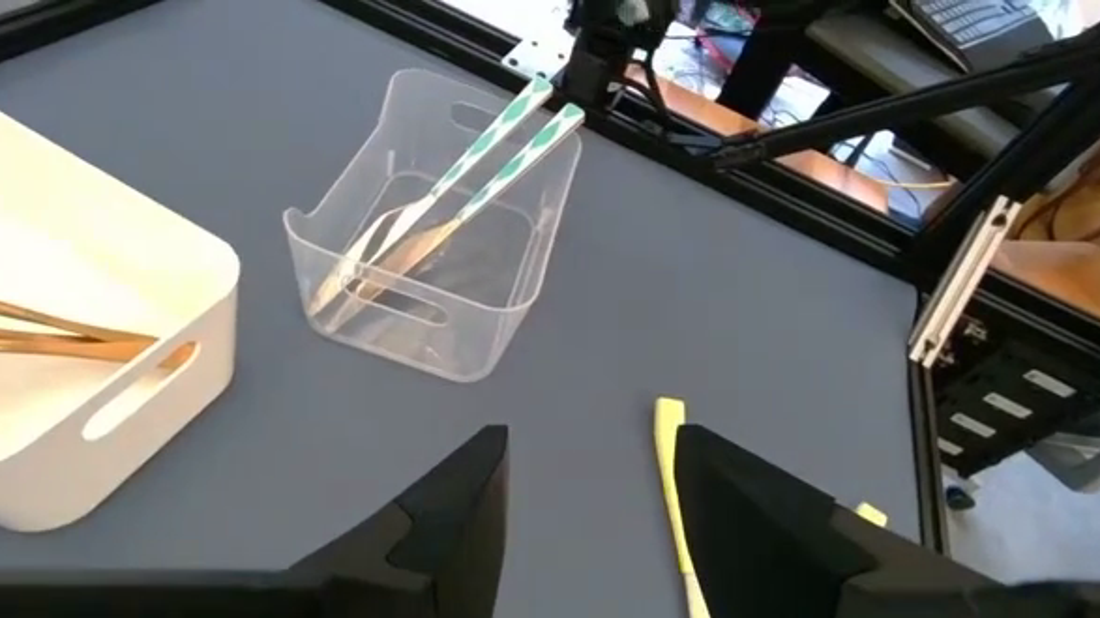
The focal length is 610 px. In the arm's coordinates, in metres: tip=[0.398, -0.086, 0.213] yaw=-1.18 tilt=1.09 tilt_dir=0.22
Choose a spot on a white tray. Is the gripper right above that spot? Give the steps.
White tray: at (51, 240)
Spot straight below the gripper: below the image
Error right in the image ≈ -0.234 m
Error up in the image ≈ 0.209 m
Image right, in the arm's axes = (cos(yaw), sin(yaw)) = (cos(-1.18), sin(-1.18)) = (0.381, -0.925)
Image up, in the arm's axes = (-sin(yaw), cos(yaw)) = (0.925, 0.381)
Move = error right · image right + error up · image up = -0.234 · (0.381, -0.925) + 0.209 · (0.925, 0.381) = (0.104, 0.296) m
New position = tip + move = (0.398, -0.086) + (0.104, 0.296) = (0.502, 0.210) m
Length of the move = √(0.104² + 0.296²) = 0.314 m
Lined up (within 0.02 m)? 0.314 ≥ 0.02, so no
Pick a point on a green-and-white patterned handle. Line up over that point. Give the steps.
Green-and-white patterned handle: at (568, 120)
Spot straight below the gripper: below the image
Error right in the image ≈ 0.048 m
Error up in the image ≈ 0.332 m
Image right, in the arm's axes = (cos(yaw), sin(yaw)) = (cos(-1.18), sin(-1.18)) = (0.381, -0.925)
Image up, in the arm's axes = (-sin(yaw), cos(yaw)) = (0.925, 0.381)
Move = error right · image right + error up · image up = 0.048 · (0.381, -0.925) + 0.332 · (0.925, 0.381) = (0.325, 0.082) m
New position = tip + move = (0.398, -0.086) + (0.325, 0.082) = (0.723, -0.004) m
Length of the move = √(0.325² + 0.082²) = 0.335 m
Lined up already (within 0.02 m)? 0.335 ≥ 0.02, so no
